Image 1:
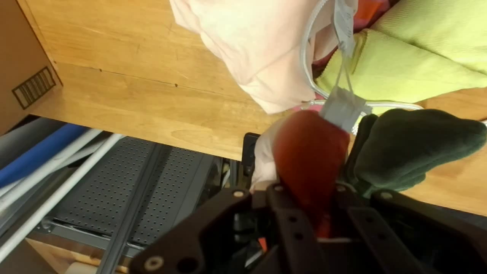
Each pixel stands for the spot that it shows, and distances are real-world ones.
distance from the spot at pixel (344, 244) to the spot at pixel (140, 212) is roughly 1081 millimetres
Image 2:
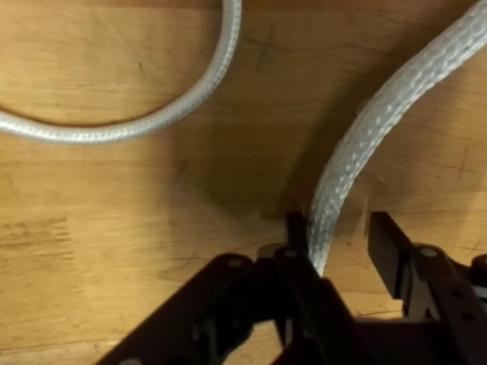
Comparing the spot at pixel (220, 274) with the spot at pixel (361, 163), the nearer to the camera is the spot at pixel (220, 274).
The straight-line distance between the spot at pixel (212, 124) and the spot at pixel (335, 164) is 52 millimetres.
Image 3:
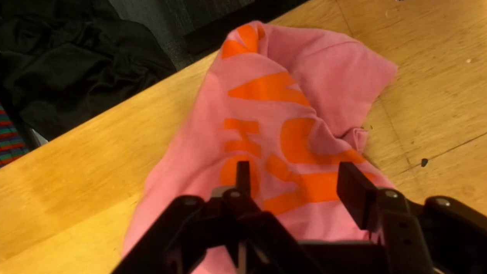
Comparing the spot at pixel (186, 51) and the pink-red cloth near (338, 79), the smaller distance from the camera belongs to the pink-red cloth near (338, 79).
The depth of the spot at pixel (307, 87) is 186 millimetres.
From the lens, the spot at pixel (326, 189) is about 193 millimetres away.
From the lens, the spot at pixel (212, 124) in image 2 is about 145 millimetres away.
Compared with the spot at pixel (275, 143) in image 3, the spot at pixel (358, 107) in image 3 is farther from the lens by 28 millimetres.
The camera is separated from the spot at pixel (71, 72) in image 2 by 132 millimetres.
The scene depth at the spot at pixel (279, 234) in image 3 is 91 millimetres.
